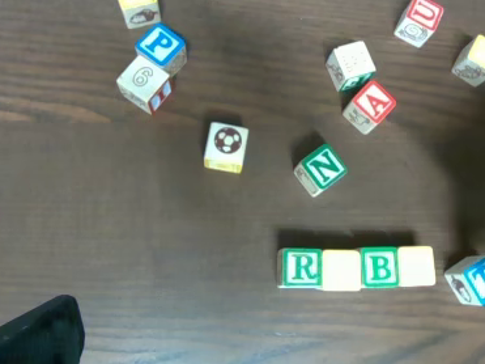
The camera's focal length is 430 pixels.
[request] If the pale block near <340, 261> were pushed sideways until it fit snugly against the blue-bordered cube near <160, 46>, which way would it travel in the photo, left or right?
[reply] left
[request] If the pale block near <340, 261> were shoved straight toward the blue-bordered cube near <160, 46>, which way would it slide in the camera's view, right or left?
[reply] left
